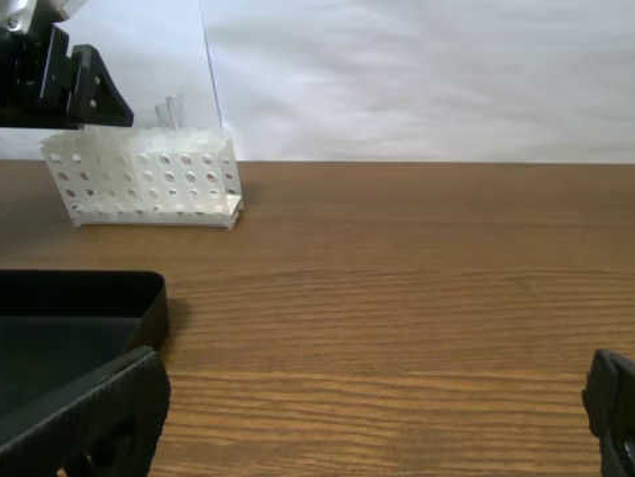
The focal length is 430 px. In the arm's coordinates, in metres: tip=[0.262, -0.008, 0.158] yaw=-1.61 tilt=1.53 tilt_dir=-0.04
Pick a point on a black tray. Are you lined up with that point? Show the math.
Black tray: pixel (46, 323)
Going straight down, the gripper lands: below the image
Error right in the image ≈ -0.266 m
Error up in the image ≈ 0.188 m
Image right, in the arm's axes = (cos(yaw), sin(yaw)) = (cos(-1.61), sin(-1.61)) = (-0.039, -0.999)
Image up, in the arm's axes = (-sin(yaw), cos(yaw)) = (0.999, -0.039)
Move = error right × image right + error up × image up = -0.266 × (-0.039, -0.999) + 0.188 × (0.999, -0.039) = (0.198, 0.258) m
New position = tip + move = (0.262, -0.008) + (0.198, 0.258) = (0.460, 0.250) m
Distance to move = √(0.198² + 0.258²) = 0.325 m
Lined up (within 0.02 m)? 0.325 ≥ 0.02, so no
